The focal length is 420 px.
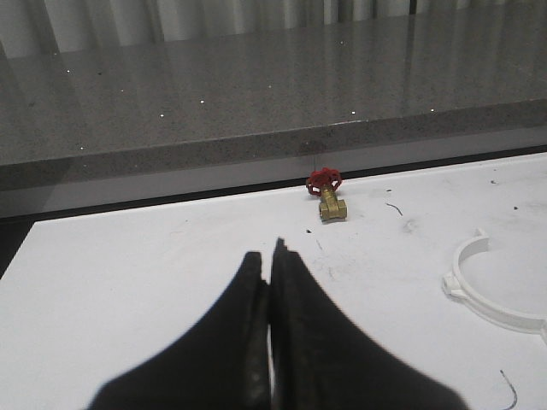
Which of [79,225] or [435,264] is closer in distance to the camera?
[435,264]

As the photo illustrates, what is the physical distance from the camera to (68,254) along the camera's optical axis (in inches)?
21.60

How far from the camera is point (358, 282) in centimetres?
46.4

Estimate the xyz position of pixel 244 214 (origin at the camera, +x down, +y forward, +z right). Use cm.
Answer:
(4.1, 59.1, -4.3)

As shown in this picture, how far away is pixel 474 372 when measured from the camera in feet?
1.194

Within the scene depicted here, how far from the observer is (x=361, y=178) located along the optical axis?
2.111ft

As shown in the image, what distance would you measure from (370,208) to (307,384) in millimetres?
527

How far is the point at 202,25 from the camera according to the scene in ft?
3.740

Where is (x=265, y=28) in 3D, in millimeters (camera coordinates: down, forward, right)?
(-436, 1165, -24)

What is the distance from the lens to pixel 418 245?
506 mm

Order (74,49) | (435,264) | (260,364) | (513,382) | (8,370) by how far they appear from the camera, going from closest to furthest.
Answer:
(260,364) → (513,382) → (8,370) → (435,264) → (74,49)

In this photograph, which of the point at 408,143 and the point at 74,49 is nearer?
the point at 408,143

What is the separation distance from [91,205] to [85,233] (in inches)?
2.23

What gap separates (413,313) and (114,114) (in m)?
0.543

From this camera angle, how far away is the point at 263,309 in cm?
10.4

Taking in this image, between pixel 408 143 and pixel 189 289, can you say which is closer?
pixel 189 289

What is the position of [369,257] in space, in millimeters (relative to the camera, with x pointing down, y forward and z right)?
(85, 496, 113)

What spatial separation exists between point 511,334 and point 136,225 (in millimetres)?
465

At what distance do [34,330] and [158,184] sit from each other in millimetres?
246

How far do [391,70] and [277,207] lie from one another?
14.15 inches

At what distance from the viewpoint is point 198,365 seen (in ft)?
0.218

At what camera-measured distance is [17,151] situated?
604 millimetres

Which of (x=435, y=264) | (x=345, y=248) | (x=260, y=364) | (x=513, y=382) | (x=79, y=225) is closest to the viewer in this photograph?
(x=260, y=364)
